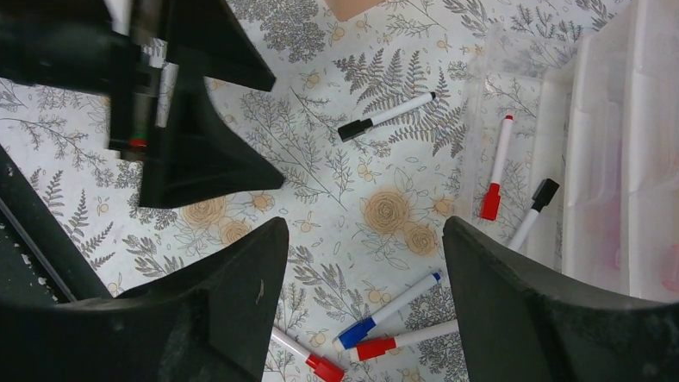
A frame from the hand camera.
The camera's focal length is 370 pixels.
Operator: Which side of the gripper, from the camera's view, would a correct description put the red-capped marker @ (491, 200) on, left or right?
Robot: Right.
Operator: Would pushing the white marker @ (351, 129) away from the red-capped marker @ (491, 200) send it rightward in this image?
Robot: No.
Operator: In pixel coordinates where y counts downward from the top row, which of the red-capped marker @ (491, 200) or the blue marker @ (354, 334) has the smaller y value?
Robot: The red-capped marker.
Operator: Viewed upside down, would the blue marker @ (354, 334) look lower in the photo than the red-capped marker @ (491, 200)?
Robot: No.
